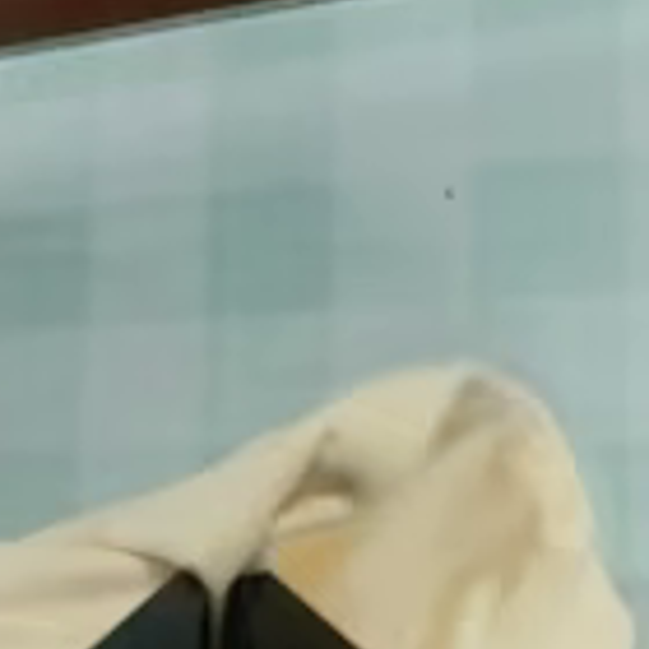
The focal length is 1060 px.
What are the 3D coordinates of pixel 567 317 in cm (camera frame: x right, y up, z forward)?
(6.4, 0.2, 29.3)

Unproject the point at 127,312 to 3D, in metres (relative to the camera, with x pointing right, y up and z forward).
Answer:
(-0.060, 0.004, 0.320)

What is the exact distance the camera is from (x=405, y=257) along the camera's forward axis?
0.30m

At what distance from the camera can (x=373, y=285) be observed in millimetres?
299

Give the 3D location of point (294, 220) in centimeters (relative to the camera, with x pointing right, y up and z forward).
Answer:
(-0.9, 3.0, 31.0)

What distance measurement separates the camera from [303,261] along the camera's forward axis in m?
0.31

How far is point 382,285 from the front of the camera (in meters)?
0.30

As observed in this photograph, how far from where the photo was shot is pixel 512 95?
29.8 cm

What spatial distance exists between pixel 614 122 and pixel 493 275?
0.176 ft

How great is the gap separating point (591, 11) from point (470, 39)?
0.103 feet

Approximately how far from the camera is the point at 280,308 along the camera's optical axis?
305 millimetres

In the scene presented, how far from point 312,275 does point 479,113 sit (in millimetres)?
63

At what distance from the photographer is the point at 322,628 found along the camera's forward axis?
0.520 ft

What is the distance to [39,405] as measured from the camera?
0.32 metres

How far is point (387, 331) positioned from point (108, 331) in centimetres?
8.7

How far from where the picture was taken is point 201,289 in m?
0.31

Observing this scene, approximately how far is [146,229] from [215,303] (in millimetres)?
35

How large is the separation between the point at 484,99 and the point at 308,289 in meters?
0.07
